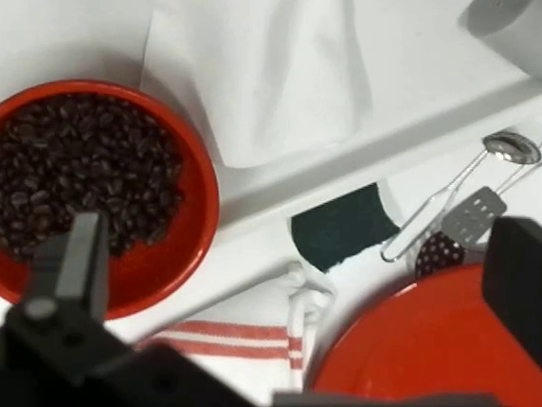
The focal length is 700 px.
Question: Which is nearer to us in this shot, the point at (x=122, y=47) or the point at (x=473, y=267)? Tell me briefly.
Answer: The point at (x=122, y=47), it seems.

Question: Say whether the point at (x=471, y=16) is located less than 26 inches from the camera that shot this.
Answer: Yep.

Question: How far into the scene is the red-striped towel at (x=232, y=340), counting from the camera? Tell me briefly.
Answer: Maybe 20.1 inches.

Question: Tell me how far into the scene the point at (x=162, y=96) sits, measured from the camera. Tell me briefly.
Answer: The depth is 17.7 inches.

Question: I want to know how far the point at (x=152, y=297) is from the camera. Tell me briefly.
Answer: It's roughly 17.9 inches from the lens.

